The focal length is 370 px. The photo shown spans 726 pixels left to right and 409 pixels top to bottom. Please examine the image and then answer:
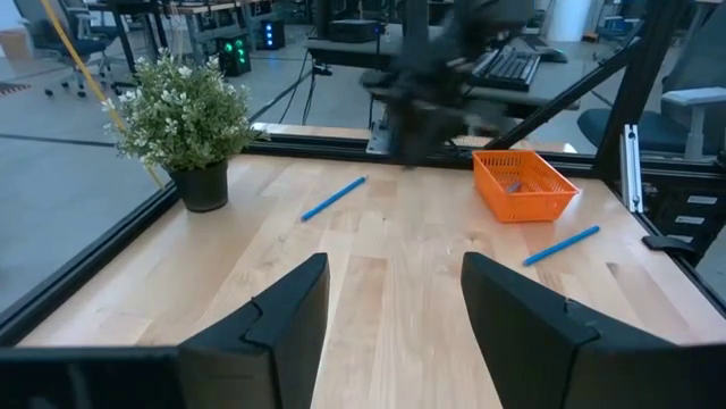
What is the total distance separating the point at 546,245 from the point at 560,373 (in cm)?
49.3

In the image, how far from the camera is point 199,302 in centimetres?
40.6

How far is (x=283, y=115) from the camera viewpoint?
3.25 meters

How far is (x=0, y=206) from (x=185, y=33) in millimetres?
2527

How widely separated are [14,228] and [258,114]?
6.308ft

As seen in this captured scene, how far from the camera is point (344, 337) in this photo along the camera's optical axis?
37.0 centimetres

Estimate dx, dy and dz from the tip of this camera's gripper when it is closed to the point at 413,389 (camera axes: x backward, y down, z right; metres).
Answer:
(-0.215, 0.142, 0.032)

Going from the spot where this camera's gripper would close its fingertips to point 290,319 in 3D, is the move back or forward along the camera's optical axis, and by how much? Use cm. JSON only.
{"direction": "back", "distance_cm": 4.2}

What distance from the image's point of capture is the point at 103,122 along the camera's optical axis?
3.35m

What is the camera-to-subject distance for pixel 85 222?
201.2 centimetres

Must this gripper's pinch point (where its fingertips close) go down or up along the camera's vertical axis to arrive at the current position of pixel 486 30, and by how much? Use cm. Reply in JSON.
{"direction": "up", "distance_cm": 20.0}

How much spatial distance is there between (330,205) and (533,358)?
52.6cm

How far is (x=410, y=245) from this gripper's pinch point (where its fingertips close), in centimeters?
39.5

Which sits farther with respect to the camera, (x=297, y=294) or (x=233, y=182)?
(x=233, y=182)

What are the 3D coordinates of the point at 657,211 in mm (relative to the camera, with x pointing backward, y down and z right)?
(-682, 7, 547)

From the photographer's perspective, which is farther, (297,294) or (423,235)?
(423,235)

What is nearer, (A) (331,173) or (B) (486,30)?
(B) (486,30)

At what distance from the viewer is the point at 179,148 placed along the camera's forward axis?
1.503 feet

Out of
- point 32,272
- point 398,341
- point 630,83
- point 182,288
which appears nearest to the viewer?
point 398,341

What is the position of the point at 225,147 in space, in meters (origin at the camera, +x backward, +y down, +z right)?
(-0.494, -0.082, -0.190)

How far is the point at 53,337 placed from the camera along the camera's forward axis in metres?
0.36

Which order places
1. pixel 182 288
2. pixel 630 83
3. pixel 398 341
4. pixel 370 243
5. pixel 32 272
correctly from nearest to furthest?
pixel 398 341, pixel 182 288, pixel 370 243, pixel 630 83, pixel 32 272

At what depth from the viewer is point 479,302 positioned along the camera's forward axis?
0.307 feet

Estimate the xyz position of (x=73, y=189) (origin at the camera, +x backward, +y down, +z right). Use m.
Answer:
(-2.317, -0.120, -1.868)

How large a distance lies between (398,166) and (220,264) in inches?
15.13

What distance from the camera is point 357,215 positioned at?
56.2 cm

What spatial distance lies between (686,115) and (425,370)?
1.79m
